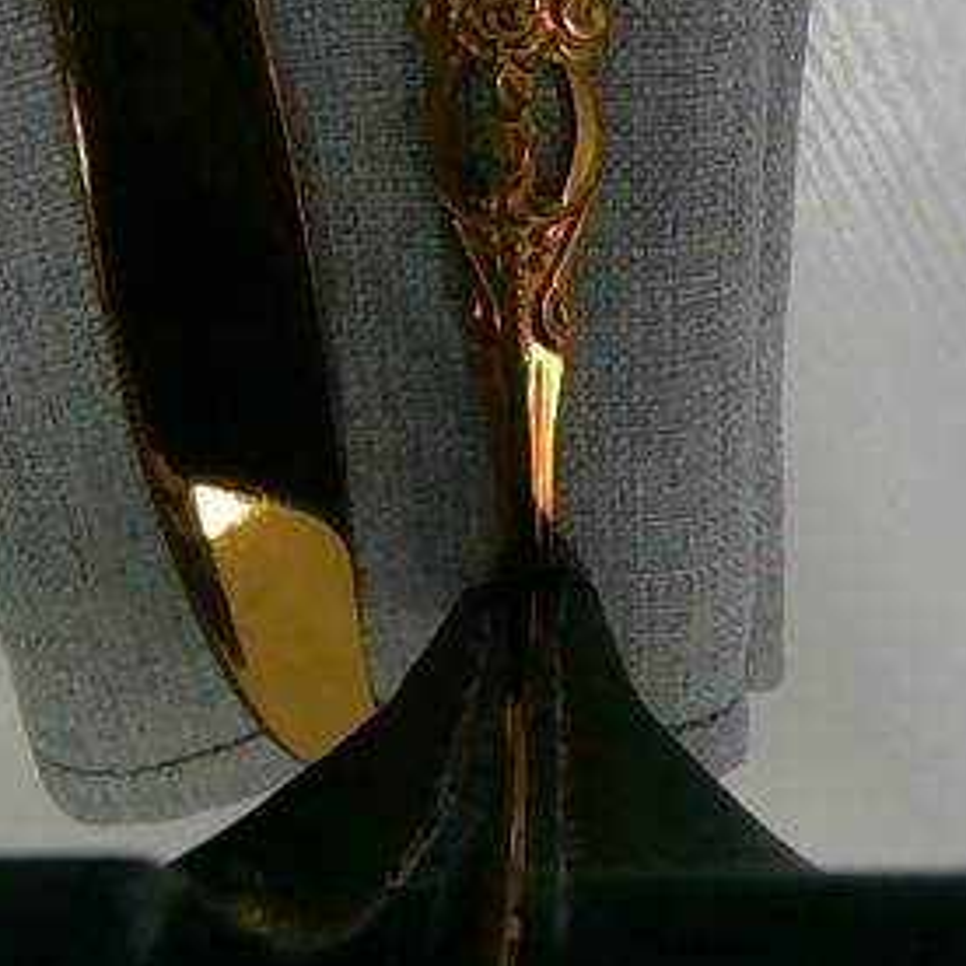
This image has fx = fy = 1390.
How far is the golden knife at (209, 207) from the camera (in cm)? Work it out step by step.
Physical size ≈ 1.8 cm
Endpoints: (89, 229), (292, 192)
Size in pixels = sqrt((292 - 89)^2 + (229 - 192)^2) = 206 px
Distance = focal length * physical size / size in pixels = 1390 * 1.8 / 206 = 12.1 cm
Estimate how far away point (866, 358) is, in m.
0.169
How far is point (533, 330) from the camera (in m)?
0.128
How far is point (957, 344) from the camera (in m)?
0.170
